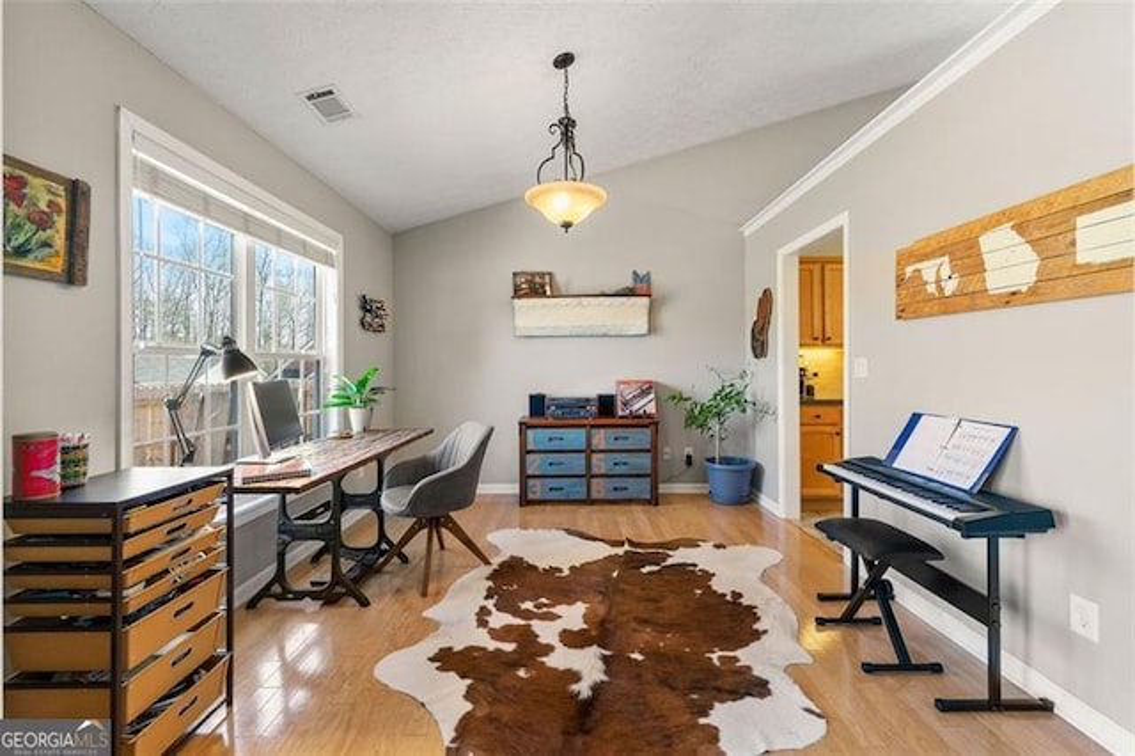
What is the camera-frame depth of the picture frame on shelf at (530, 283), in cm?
507.0
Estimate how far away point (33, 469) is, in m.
1.465
